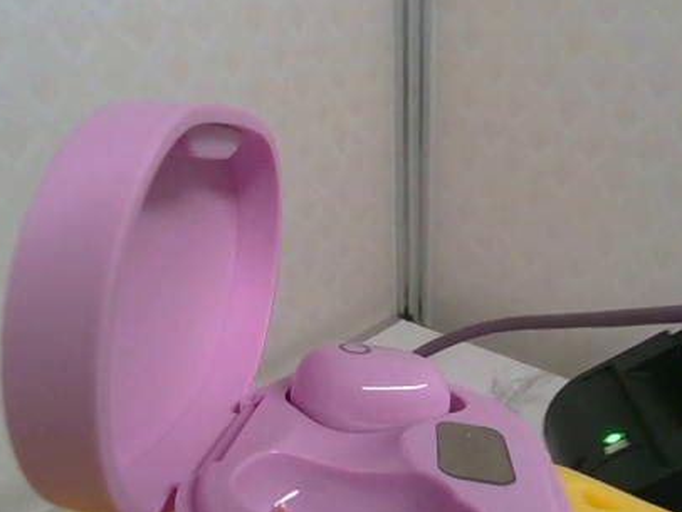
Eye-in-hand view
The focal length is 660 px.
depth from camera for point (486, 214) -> Approximately 87.2 cm
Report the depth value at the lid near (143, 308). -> Approximately 7.2 cm
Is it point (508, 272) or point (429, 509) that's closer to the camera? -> Point (429, 509)
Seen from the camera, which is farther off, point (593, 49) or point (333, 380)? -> Point (593, 49)
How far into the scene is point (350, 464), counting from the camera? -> Approximately 7.0 cm
